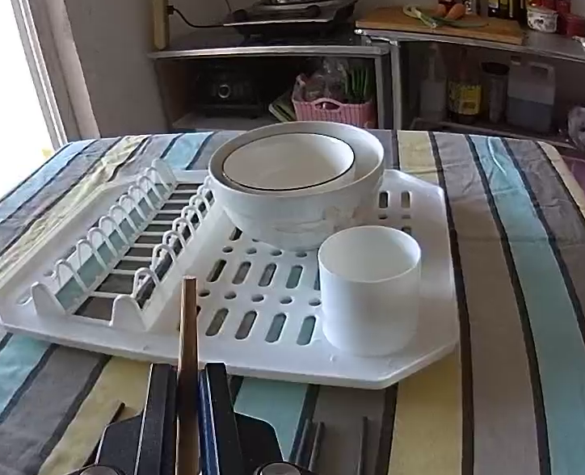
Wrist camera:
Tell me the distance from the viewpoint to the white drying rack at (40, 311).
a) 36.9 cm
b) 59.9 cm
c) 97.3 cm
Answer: a
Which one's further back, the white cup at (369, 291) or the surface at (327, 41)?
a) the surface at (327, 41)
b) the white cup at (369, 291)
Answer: a
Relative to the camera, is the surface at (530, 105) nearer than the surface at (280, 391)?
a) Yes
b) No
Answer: b
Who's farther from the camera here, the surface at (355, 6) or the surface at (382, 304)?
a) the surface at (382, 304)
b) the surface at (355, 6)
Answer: b
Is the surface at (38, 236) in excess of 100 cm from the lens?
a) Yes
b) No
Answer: b
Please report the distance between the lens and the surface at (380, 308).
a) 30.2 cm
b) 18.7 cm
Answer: a
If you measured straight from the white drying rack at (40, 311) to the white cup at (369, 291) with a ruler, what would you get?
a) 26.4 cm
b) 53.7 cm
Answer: a
